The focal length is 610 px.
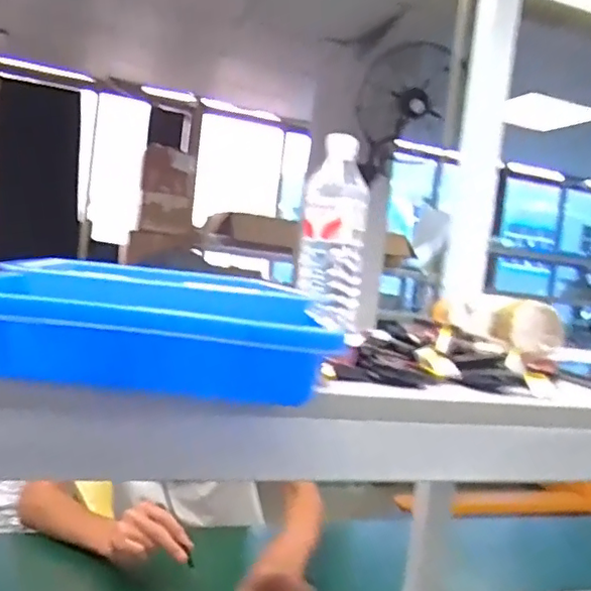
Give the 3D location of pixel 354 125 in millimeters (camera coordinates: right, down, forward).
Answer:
(262, -754, 2691)

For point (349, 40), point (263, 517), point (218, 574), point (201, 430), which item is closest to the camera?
point (201, 430)

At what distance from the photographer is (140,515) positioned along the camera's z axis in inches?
33.93

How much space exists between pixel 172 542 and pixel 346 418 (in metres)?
0.588

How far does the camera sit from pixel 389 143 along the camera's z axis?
102.83 inches

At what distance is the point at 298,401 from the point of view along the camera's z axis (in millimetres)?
323

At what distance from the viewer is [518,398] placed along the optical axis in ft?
1.394

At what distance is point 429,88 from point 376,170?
0.558 m

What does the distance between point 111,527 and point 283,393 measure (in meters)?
0.668

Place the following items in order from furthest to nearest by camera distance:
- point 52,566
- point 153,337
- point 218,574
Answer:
1. point 218,574
2. point 52,566
3. point 153,337

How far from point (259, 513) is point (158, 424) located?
939mm

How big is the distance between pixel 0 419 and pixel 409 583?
0.735 m

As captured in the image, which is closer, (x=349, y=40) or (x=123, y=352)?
(x=123, y=352)

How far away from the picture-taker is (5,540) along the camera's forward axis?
0.935m

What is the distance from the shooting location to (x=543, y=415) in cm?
42.4

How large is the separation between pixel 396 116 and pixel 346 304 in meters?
1.951

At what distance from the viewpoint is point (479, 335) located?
683mm

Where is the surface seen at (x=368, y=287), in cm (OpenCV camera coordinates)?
(32.6, -3.4, 270.2)

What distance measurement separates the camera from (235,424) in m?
0.353

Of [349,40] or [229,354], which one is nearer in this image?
[229,354]

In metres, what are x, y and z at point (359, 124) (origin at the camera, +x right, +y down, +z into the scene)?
(0.282, -0.753, 2.672)

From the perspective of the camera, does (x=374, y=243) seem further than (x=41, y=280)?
Yes

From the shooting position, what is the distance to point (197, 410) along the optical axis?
1.138ft
